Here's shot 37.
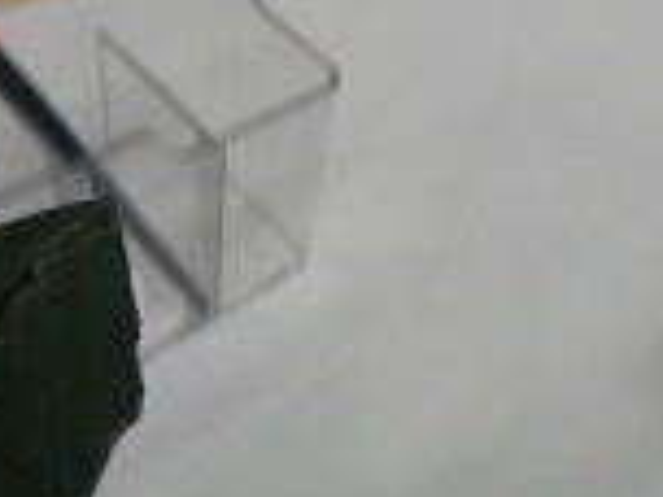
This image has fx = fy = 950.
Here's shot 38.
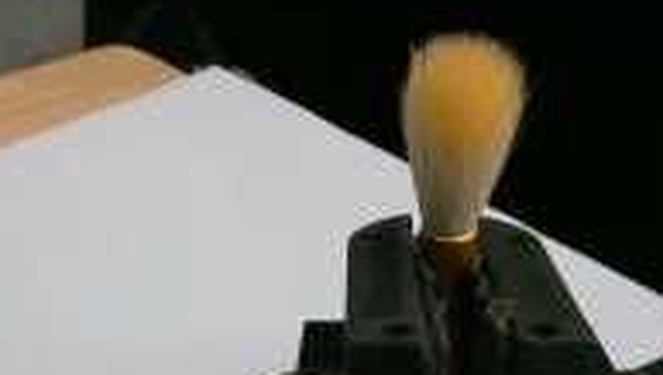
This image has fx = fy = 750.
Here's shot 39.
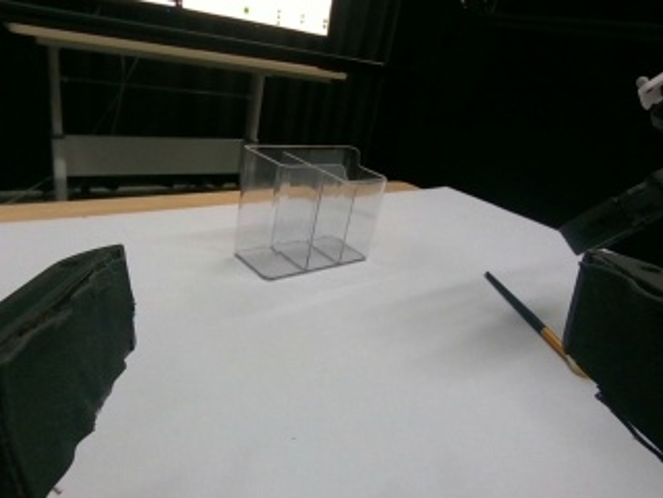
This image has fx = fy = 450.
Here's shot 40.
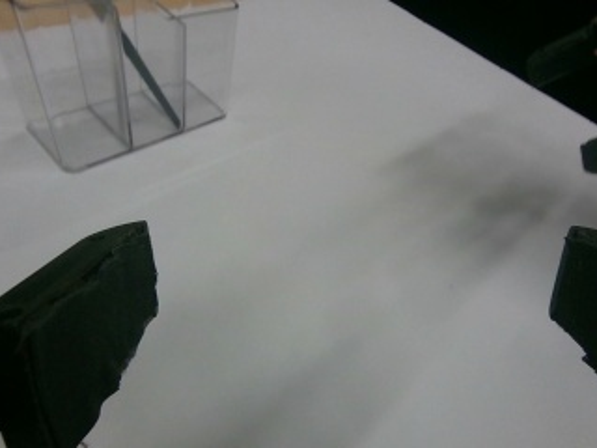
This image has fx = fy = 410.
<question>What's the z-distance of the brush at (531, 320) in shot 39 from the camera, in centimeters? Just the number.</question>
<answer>40.4</answer>
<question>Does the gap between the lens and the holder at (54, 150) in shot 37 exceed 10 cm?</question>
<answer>yep</answer>
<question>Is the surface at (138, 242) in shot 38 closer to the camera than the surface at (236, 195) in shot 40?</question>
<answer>nope</answer>
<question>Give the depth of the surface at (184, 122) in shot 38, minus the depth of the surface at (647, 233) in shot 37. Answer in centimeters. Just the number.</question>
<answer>15.8</answer>
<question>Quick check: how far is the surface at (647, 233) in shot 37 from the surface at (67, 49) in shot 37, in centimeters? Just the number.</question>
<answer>22.7</answer>
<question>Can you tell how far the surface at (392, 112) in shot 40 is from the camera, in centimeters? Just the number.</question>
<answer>38.3</answer>
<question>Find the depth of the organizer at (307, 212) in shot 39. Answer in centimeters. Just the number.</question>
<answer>38.0</answer>
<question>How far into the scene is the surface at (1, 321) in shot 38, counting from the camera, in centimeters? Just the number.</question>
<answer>34.6</answer>
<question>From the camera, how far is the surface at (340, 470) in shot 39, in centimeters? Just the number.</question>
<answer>22.3</answer>
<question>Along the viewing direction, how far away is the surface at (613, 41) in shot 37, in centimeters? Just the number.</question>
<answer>44.9</answer>
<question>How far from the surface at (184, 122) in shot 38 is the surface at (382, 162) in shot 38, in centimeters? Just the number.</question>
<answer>14.3</answer>
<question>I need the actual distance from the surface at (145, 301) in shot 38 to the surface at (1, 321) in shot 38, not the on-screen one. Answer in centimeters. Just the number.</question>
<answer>6.7</answer>
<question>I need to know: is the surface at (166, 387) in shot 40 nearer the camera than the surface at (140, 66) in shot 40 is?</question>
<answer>yep</answer>
